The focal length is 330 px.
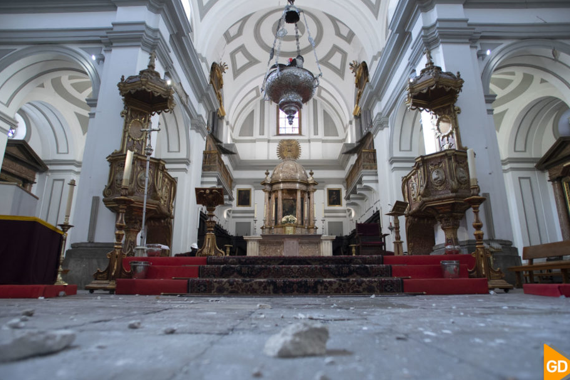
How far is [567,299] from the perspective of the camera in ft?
8.08

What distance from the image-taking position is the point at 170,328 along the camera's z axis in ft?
3.84

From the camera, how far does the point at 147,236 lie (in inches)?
300

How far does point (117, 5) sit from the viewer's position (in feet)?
23.7

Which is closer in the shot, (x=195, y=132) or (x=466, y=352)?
(x=466, y=352)

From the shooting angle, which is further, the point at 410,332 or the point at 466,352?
the point at 410,332

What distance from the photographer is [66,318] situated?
1.43 m

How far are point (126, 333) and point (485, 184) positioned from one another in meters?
6.29

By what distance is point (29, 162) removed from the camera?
10016mm

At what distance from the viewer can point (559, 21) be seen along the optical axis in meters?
7.06

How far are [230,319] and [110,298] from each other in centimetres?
189

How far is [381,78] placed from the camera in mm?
9994

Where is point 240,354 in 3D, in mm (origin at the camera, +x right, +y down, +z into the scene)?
(-111, 406, 827)

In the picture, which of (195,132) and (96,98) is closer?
(96,98)

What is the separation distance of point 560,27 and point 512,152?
13.3 feet

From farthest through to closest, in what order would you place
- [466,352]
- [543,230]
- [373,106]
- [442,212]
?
1. [373,106]
2. [543,230]
3. [442,212]
4. [466,352]

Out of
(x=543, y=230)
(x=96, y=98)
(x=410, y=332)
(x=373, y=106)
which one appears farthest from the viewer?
(x=373, y=106)

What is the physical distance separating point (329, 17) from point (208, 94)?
676cm

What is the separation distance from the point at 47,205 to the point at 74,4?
6.31 m

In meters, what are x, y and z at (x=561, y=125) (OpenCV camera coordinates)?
(7.98, -1.85, 9.67)

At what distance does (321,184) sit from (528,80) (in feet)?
32.1

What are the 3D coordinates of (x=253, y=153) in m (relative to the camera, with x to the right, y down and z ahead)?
(-1.67, -1.97, 17.99)

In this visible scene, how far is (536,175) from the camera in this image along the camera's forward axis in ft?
32.8
